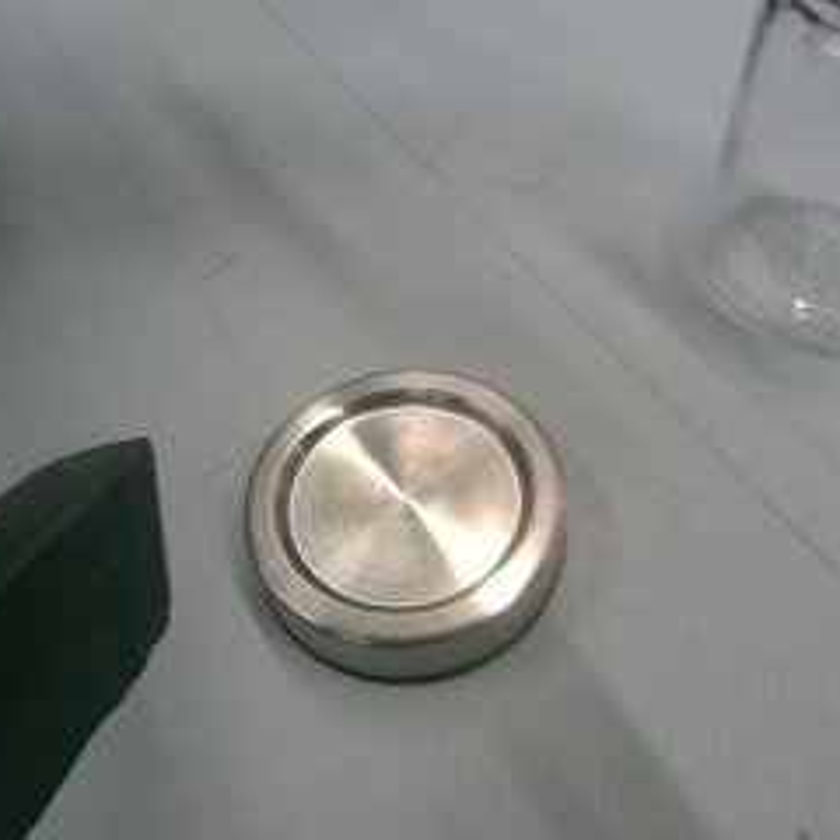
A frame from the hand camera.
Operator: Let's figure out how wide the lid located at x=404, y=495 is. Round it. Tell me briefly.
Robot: The true width of the lid located at x=404, y=495 is 7 cm.
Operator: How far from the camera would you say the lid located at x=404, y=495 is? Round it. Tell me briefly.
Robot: The range from the camera to the lid located at x=404, y=495 is 17 cm.
